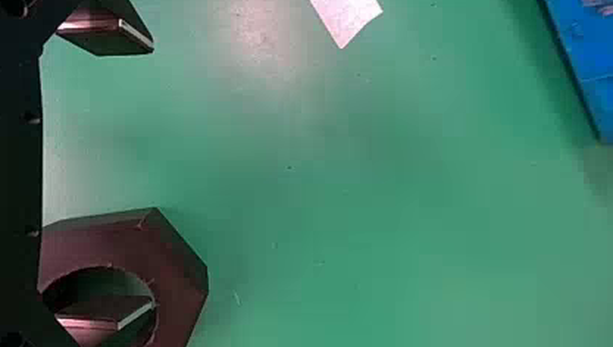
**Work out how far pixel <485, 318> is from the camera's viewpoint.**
around 284 millimetres

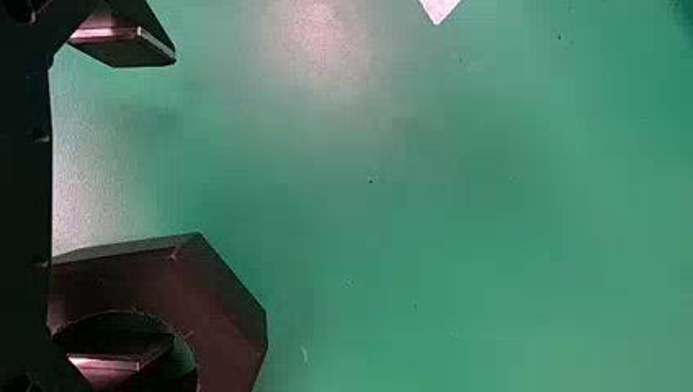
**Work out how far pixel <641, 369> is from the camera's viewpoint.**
around 237 millimetres

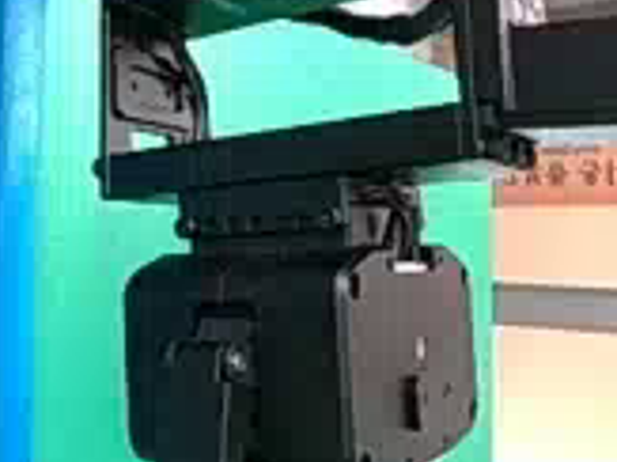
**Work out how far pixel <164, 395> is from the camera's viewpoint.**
around 155 millimetres

